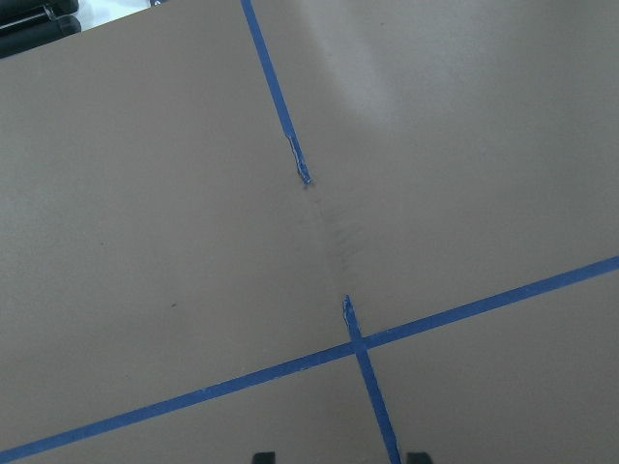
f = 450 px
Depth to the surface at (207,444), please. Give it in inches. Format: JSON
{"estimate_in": 14.4}
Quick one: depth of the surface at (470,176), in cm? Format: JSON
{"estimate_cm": 39.6}
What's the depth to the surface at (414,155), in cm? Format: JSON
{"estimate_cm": 40.7}
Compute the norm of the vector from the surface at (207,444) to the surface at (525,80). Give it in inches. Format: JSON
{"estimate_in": 16.6}
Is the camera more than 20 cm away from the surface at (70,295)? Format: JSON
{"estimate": true}
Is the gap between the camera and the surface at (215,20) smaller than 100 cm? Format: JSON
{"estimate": true}
